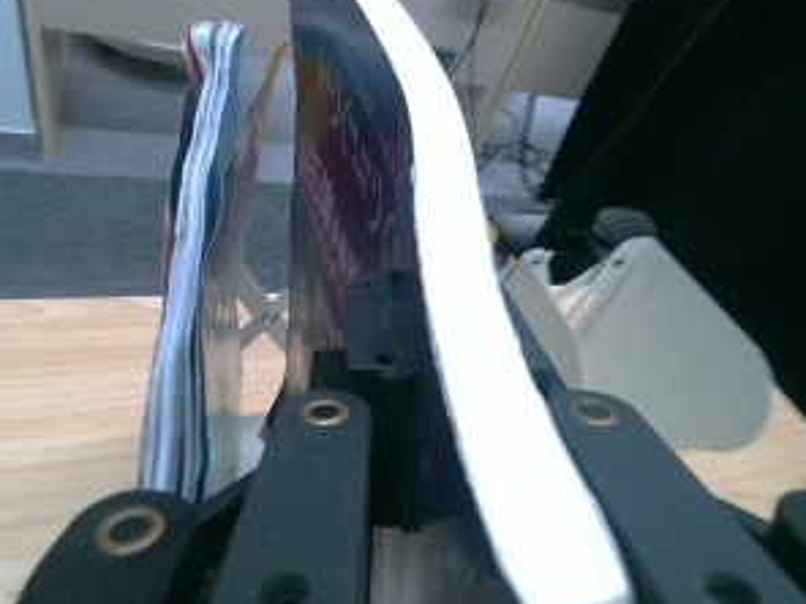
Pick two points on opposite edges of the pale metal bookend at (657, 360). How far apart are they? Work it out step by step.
Actual span ≈ 14.2 cm
Edges: (580, 278), (740, 448)
Span in the image = √((740 − 580)² + (448 − 278)²) = 233 px
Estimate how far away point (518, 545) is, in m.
0.05
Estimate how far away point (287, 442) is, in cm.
6.8
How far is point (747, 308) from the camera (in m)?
1.29
